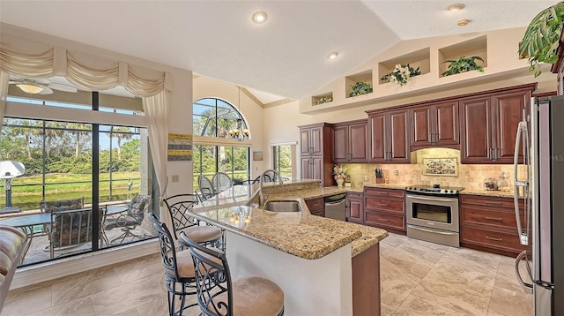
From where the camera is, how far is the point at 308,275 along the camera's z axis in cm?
137

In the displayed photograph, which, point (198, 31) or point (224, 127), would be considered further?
point (224, 127)

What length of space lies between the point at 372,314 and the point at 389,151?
3.88 metres

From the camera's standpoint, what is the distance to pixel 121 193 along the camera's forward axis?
3.74m

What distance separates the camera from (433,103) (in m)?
4.26

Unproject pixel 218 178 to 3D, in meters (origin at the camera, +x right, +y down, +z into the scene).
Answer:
(-1.88, 0.61, 7.22)

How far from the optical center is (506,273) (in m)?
3.00

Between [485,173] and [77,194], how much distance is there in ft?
20.5

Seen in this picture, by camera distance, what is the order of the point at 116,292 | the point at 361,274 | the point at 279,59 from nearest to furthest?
1. the point at 361,274
2. the point at 116,292
3. the point at 279,59

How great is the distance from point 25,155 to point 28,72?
40.2 inches

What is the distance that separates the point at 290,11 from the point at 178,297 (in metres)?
3.70

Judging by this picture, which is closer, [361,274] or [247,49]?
[361,274]

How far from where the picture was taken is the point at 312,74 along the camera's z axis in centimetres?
526

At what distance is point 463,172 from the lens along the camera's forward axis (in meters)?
4.33

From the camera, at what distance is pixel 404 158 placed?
462 cm

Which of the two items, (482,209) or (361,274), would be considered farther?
(482,209)

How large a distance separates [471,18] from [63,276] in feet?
20.3

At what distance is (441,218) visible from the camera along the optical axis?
4.02 metres

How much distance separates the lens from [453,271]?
10.1ft

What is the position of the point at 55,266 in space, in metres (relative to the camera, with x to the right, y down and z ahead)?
(-2.82, 1.34, 3.05)

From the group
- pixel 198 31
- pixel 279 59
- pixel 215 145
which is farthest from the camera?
pixel 215 145

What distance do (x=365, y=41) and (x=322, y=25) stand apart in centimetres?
112

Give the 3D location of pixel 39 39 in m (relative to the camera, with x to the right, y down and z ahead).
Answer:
(-2.86, -1.39, 2.89)
